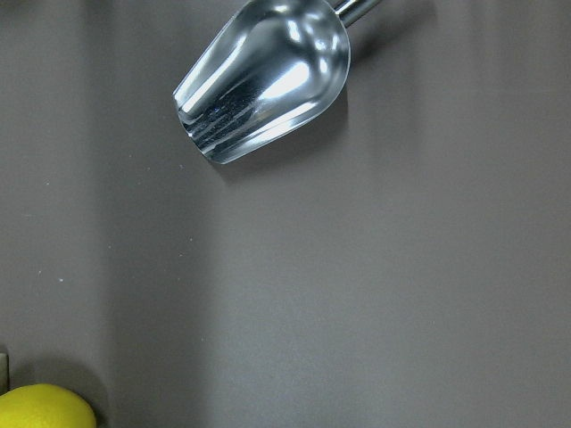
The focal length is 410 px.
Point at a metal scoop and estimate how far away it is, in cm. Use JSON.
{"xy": [272, 70], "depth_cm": 32.4}
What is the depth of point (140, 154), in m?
0.355
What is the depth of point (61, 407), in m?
0.329
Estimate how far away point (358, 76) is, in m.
0.349
